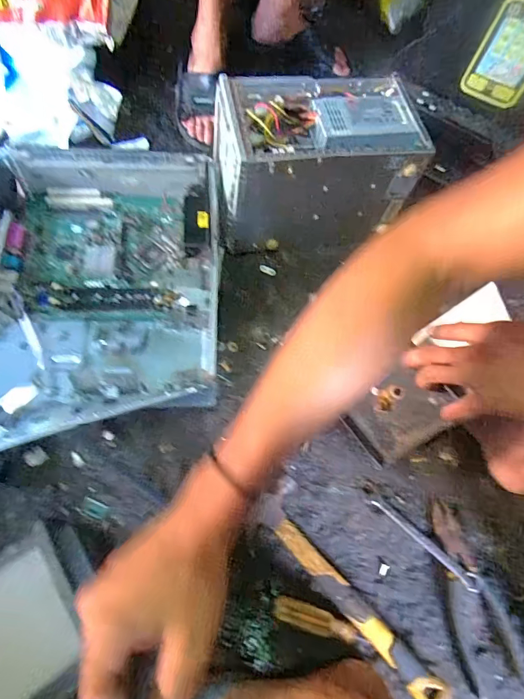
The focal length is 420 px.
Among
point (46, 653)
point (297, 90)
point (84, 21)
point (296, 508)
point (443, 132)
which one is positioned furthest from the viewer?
point (443, 132)

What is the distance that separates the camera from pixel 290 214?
25.65 inches

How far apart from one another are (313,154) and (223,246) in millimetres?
214

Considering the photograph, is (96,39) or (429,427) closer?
(429,427)

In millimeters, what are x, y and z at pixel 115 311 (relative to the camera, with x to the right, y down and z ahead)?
(-223, -58, 630)

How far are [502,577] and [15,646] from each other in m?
0.544

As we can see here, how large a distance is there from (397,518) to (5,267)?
64.7cm

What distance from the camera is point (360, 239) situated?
71.9 cm

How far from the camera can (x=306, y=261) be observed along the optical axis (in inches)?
29.30

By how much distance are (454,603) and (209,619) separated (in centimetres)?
42.0

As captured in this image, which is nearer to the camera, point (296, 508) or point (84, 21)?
point (296, 508)

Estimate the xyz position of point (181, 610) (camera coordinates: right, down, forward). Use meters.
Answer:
(-0.048, 0.152, 0.253)

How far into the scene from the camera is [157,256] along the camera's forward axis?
2.216ft

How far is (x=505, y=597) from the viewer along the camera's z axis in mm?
546

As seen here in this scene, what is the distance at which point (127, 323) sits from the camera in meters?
0.632

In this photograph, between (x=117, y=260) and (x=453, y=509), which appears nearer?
(x=453, y=509)

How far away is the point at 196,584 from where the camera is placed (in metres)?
0.263

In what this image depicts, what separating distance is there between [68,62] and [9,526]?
0.797 metres

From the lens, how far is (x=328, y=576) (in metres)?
0.512

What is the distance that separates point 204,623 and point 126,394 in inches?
13.13

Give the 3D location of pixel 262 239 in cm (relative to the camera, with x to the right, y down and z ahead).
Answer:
(0.0, -18.2, 69.2)

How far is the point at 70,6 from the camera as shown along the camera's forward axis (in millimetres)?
689

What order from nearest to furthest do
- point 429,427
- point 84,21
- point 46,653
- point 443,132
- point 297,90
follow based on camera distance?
point 46,653, point 429,427, point 297,90, point 84,21, point 443,132
